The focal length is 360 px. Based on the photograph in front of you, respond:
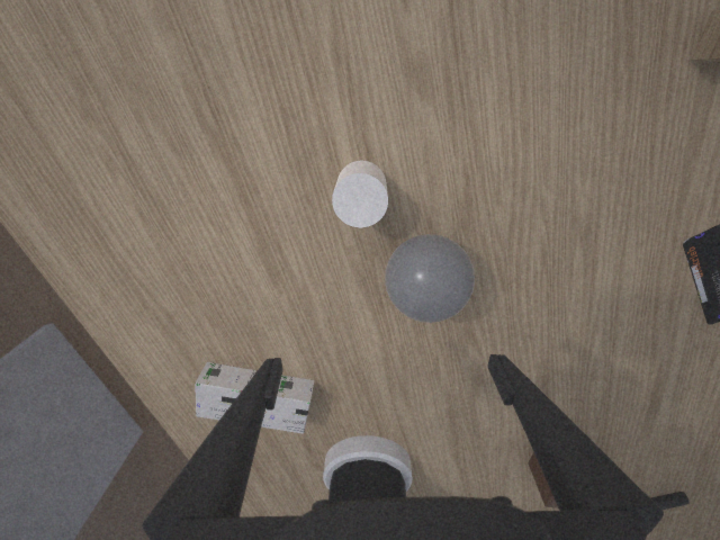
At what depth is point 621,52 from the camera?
191mm

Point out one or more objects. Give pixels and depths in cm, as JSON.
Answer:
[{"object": "box", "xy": [232, 380], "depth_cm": 29.8}, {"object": "ball", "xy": [430, 278], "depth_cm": 20.2}, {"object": "cylinder", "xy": [360, 195], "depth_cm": 20.1}, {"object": "USB stick", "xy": [671, 500], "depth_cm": 37.7}]

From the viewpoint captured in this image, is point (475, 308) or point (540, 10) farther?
point (475, 308)

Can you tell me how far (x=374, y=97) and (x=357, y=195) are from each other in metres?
0.06

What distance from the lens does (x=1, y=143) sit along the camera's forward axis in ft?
0.74

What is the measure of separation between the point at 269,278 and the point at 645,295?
0.919 ft

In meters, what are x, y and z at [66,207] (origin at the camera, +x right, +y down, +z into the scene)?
(-0.202, -0.043, 0.245)

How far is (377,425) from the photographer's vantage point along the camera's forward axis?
1.132 feet

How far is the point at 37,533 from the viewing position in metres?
1.21

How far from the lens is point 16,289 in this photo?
4.391ft

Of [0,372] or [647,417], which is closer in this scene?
[647,417]

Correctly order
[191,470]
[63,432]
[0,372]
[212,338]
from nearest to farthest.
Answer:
[191,470], [212,338], [0,372], [63,432]

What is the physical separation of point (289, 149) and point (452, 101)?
10.1cm

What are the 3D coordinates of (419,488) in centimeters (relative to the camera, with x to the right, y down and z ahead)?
(6.5, 24.2, 39.4)

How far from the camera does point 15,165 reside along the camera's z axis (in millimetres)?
232

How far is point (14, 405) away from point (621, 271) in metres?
1.75

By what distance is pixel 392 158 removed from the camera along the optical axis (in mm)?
222

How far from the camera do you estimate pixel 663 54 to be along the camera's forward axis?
0.19 metres
